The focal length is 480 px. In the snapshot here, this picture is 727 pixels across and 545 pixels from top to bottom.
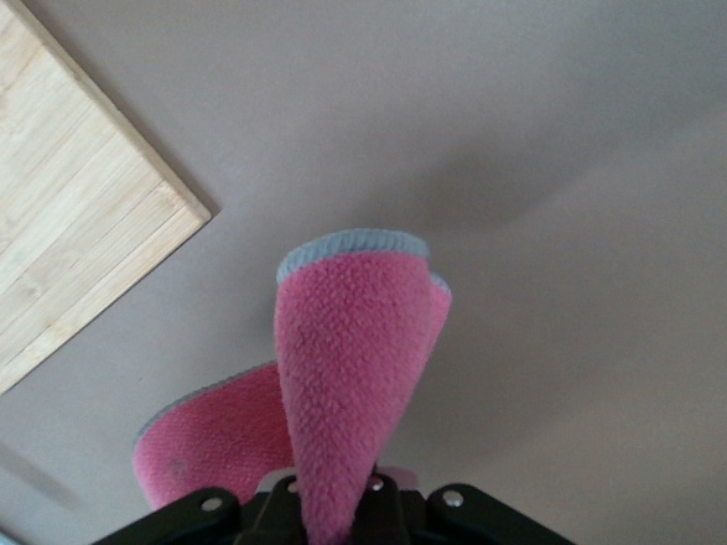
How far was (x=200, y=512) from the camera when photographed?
0.11 metres

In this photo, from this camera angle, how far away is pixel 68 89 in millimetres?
333

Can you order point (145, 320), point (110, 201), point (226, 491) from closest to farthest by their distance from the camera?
point (226, 491), point (110, 201), point (145, 320)

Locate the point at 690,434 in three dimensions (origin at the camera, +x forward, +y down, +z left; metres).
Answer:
(0.378, 0.131, -0.266)

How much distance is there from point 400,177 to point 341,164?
43 millimetres

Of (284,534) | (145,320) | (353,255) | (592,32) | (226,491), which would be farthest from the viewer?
(145,320)

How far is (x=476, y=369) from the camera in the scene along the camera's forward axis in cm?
38.7

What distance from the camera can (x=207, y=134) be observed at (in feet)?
1.12

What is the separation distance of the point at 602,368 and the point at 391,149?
23.4cm

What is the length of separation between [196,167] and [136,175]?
0.04 meters

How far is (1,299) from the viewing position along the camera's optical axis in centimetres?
42.7

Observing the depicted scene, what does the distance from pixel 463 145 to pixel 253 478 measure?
0.23 m

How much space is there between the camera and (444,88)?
0.990 ft

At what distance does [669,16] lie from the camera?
26.4 centimetres

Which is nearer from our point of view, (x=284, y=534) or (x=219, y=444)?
(x=284, y=534)

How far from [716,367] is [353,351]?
0.36 meters

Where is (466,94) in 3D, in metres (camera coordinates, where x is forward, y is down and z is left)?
(0.301, -0.113, -0.065)

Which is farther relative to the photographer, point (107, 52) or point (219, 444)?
point (107, 52)

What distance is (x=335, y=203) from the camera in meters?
0.35

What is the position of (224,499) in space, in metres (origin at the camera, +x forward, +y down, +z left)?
(0.112, 0.053, 0.032)

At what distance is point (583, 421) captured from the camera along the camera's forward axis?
390 millimetres

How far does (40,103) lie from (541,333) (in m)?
0.40

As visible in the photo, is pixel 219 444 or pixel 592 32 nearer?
pixel 219 444
